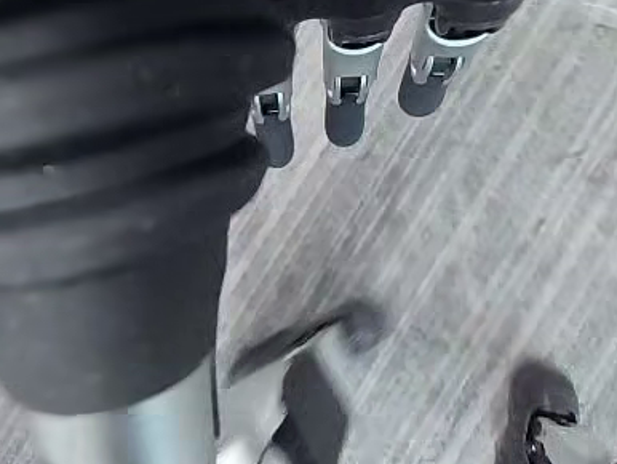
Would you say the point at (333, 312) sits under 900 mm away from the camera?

Yes.

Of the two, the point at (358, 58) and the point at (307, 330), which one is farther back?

The point at (307, 330) is further.

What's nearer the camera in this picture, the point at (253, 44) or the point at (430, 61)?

The point at (253, 44), it seems.

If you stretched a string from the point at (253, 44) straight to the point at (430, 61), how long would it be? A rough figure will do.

Looks like 117 mm.

